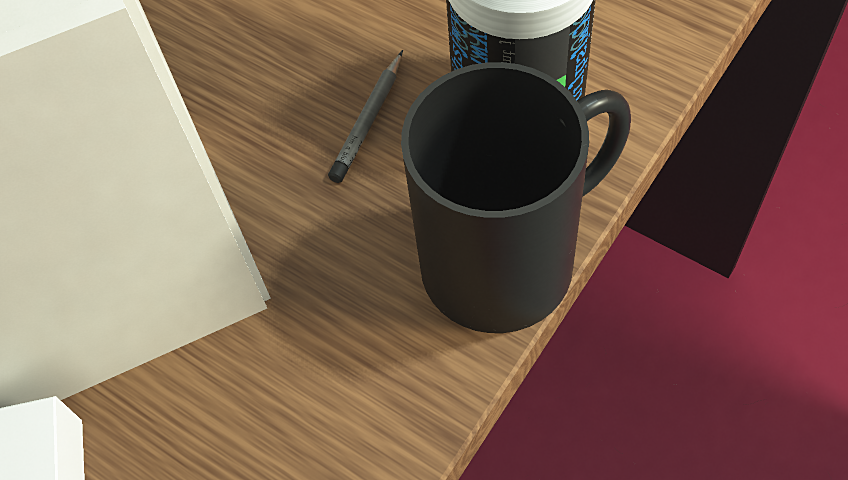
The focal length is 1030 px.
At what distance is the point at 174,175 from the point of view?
15.64 inches

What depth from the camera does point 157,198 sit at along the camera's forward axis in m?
0.40

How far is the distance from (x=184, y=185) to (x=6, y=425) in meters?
0.15

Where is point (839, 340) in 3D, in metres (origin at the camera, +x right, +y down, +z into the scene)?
(0.553, 0.134, 1.376)

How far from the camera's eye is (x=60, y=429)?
0.46 meters

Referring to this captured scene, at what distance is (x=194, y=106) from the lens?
1.892 feet

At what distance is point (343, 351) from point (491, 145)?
122 mm

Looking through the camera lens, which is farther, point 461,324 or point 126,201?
point 461,324

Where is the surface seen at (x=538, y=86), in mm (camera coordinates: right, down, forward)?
(48, -65, 437)

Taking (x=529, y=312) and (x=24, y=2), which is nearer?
(x=24, y=2)

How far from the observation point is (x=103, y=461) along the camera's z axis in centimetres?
48.0

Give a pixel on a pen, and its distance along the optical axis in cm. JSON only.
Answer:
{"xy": [364, 122], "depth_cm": 55.4}

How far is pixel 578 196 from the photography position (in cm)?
42.6

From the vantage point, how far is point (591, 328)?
140.8 centimetres

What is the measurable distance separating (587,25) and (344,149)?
14.7 centimetres

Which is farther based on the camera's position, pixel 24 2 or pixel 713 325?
pixel 713 325

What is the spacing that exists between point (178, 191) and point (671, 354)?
1.08 metres

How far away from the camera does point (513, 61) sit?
1.535ft
